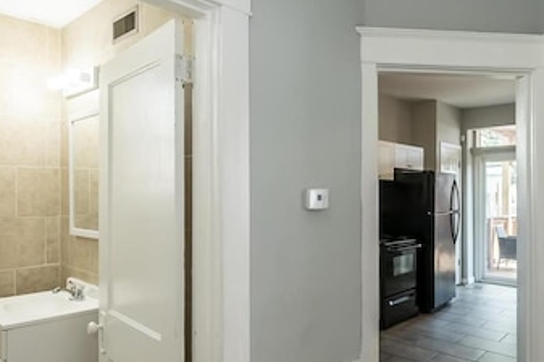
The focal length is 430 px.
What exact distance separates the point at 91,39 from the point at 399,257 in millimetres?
3565

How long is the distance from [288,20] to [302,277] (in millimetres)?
1031

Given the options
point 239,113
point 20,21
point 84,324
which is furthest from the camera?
point 20,21

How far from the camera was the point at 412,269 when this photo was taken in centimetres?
491

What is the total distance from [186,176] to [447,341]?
11.6 ft

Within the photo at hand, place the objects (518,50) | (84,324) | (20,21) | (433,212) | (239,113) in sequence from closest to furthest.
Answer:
1. (239,113)
2. (518,50)
3. (84,324)
4. (20,21)
5. (433,212)

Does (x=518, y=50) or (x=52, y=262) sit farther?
(x=52, y=262)

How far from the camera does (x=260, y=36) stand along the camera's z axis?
1.61 metres

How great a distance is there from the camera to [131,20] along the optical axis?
2.38m

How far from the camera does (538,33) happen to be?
2.11 m

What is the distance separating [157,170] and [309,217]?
617 millimetres

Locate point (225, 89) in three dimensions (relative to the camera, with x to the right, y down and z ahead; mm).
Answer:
(-146, -309, 1492)

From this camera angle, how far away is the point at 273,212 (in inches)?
65.1

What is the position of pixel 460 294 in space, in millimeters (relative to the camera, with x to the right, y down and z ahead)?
(2714, 1625, 5854)

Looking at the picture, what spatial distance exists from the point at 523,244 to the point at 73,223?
2697 mm

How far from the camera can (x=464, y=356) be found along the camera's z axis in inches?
146

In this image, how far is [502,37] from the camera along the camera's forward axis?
2050mm

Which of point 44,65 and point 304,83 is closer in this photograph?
point 304,83

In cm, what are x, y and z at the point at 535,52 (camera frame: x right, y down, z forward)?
(136, -66, 205)

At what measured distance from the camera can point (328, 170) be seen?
1.87m

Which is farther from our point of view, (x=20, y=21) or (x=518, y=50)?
(x=20, y=21)

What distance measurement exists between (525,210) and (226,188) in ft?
5.28

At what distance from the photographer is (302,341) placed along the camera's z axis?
1.77 meters
